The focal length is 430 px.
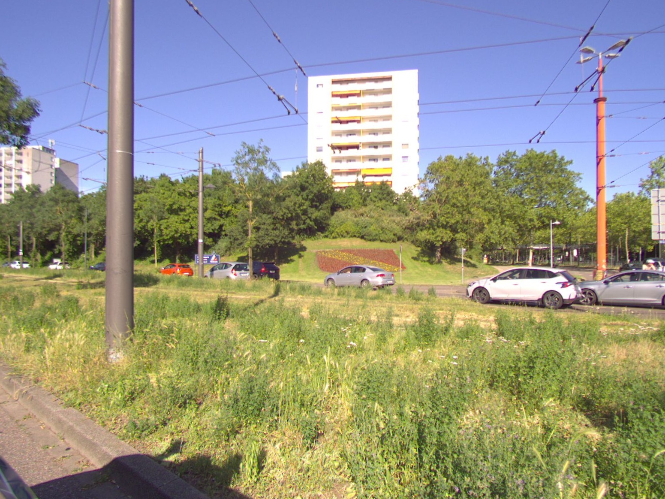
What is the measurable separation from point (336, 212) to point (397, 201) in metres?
11.7

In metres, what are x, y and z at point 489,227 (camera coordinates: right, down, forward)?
(16.45, -2.25, 44.69)

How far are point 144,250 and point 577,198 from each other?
7092cm

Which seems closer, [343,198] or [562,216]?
[343,198]

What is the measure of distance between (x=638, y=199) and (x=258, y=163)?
171 feet

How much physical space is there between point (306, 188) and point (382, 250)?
37.2 ft

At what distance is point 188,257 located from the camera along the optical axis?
186 ft

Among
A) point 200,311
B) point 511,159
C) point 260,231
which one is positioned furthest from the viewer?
point 511,159

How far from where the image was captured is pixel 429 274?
4237 centimetres

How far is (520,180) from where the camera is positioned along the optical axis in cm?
7230

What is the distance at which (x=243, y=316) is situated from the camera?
1006cm

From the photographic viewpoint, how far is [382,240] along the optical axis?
51.4m

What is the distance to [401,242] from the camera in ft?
172

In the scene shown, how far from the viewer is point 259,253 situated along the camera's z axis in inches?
1980

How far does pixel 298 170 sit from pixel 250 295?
35.4m

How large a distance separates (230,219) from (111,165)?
49490 millimetres

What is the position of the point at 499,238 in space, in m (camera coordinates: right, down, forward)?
(26.84, -1.75, 68.49)

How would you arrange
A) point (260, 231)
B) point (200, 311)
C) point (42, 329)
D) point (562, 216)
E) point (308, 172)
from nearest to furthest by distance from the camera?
point (42, 329) → point (200, 311) → point (260, 231) → point (308, 172) → point (562, 216)

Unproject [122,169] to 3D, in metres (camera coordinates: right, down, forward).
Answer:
(-2.61, -0.96, 5.35)

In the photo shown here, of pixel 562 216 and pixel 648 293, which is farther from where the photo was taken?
pixel 562 216

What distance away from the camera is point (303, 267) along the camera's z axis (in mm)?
44662

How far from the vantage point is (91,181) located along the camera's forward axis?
72.5 ft

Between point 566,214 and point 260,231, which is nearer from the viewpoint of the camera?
point 260,231
